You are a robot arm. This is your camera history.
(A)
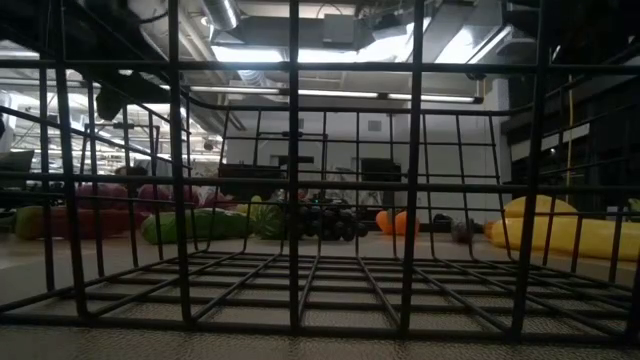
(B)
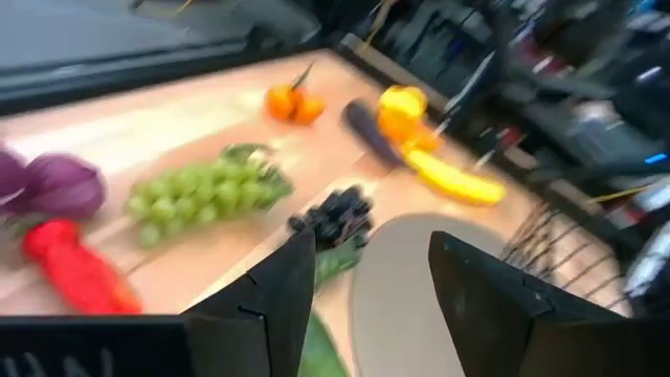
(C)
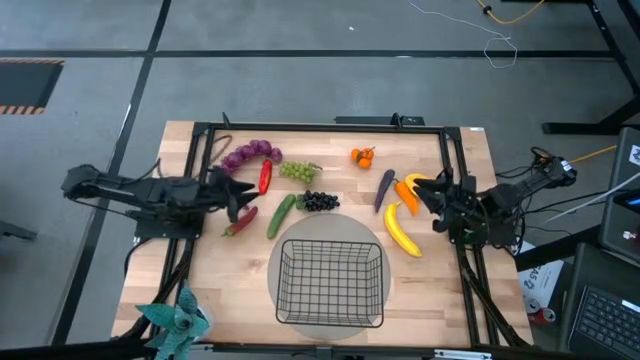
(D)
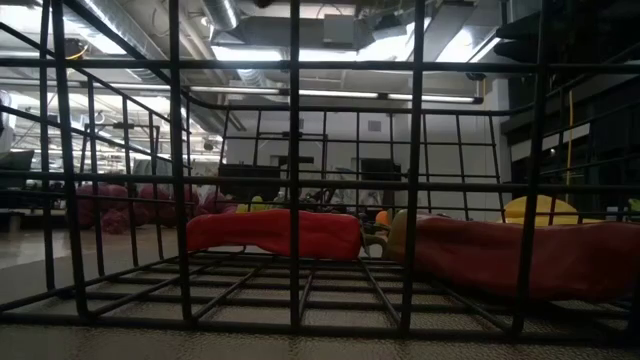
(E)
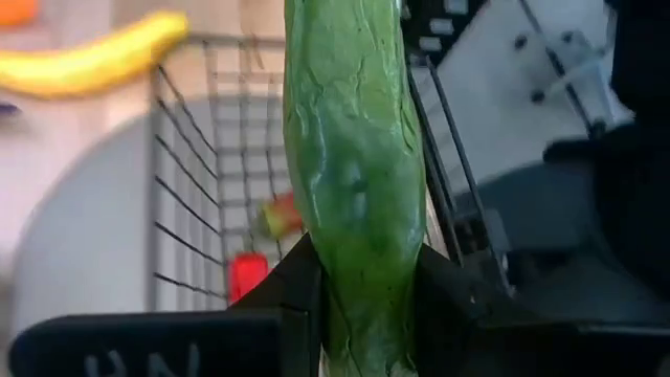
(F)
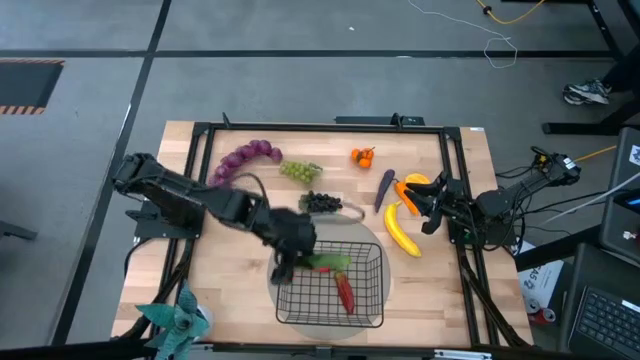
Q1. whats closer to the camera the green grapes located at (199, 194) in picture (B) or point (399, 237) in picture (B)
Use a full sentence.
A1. Of the green grapes located at (199, 194) in picture (B) and point (399, 237) in picture (B), the lower depth value goes to the green grapes located at (199, 194) in picture (B).

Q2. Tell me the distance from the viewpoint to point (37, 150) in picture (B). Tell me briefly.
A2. The depth of point (37, 150) in picture (B) is 11.7in.

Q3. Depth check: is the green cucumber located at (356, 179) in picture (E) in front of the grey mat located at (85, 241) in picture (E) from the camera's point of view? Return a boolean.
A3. true

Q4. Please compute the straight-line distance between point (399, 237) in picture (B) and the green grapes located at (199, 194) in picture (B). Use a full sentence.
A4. The green grapes located at (199, 194) in picture (B) lies at a distance from point (399, 237) in picture (B) of about 9.4in.

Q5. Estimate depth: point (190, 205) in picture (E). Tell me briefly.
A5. Point (190, 205) in picture (E) sits 11.8in from the camera.

